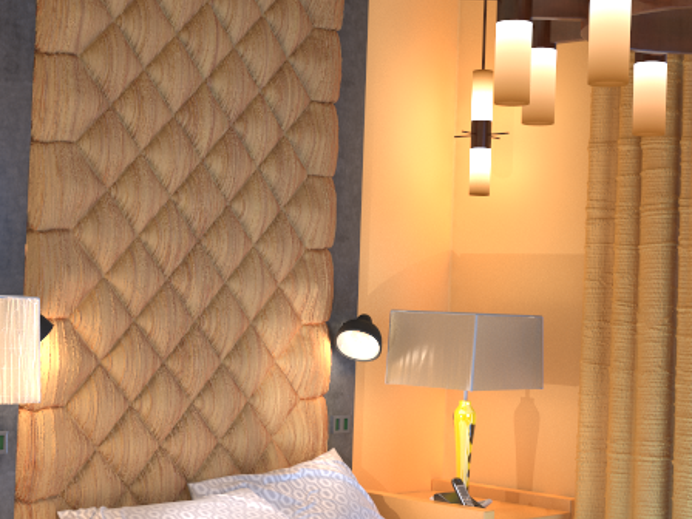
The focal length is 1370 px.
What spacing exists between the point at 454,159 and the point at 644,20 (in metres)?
2.56

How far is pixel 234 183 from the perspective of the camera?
5053mm

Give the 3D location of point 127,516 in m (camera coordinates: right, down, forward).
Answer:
(-0.72, 0.84, 4.45)

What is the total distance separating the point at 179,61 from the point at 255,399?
131 cm

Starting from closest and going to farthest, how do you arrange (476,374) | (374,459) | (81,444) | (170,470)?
(81,444)
(170,470)
(476,374)
(374,459)

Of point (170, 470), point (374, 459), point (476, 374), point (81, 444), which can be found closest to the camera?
point (81, 444)

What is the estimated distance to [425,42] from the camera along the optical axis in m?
6.10

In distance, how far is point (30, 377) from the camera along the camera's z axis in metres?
3.74

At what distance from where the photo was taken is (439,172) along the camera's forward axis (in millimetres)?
6181

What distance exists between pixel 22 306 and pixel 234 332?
1424mm

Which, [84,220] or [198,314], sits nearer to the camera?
[84,220]

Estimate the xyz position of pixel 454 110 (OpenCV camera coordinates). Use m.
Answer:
(0.48, -0.67, 6.27)

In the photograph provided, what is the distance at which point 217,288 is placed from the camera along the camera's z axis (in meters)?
5.00

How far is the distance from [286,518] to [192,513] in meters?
0.34

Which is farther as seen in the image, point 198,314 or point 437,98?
point 437,98

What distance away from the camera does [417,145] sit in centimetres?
606

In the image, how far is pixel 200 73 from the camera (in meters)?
4.94

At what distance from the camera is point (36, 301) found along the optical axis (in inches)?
148

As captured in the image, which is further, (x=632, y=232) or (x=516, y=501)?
(x=516, y=501)

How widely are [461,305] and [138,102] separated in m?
2.09

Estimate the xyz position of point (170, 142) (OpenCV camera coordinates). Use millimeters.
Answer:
(-619, -413, 4806)

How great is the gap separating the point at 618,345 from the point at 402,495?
1.16m

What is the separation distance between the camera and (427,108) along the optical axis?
6.11 meters
